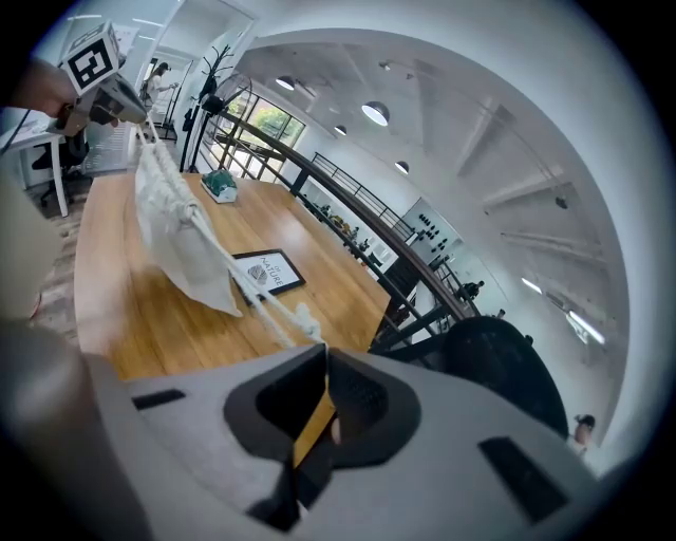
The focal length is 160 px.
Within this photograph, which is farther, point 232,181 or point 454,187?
point 454,187

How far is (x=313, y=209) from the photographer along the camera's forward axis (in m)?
1.060

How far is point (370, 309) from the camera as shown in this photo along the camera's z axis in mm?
627

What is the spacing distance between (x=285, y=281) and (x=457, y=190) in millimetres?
6975

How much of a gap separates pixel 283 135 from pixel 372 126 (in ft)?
12.197

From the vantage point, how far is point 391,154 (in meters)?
5.237

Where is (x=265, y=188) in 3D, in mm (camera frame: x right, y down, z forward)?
(-357, -458, 814)

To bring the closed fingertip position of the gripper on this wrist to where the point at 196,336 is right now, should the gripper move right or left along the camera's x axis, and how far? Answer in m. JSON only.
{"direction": "left", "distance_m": 0.239}

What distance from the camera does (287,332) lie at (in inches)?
14.23

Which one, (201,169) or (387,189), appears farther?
(387,189)

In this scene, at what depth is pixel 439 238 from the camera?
19.674 ft

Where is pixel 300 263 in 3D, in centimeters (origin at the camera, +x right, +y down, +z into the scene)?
(-10.0, -2.1, 55.9)

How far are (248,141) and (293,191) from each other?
6.519m

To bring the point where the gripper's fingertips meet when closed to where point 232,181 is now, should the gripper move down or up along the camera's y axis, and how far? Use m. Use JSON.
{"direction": "up", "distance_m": 0.393}

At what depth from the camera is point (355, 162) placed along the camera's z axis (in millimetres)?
6209

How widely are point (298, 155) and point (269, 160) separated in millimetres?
7152

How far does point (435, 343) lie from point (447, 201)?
22.187 ft

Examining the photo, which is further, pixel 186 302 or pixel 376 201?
pixel 376 201

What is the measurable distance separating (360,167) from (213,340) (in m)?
7.686

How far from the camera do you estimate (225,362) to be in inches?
9.41

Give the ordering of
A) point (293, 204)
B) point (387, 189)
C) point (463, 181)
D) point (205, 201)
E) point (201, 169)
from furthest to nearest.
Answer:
1. point (387, 189)
2. point (463, 181)
3. point (201, 169)
4. point (293, 204)
5. point (205, 201)

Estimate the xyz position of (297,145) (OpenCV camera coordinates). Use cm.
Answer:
(-140.6, -556.9, 602.6)

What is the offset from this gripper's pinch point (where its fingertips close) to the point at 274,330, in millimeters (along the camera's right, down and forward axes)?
(-118, 86, 236)

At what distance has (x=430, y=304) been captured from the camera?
12.984ft

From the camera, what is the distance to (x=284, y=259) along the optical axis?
0.512 m

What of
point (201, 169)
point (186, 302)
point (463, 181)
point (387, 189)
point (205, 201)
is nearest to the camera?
point (186, 302)

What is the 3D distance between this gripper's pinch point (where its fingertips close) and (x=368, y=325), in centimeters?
49.1
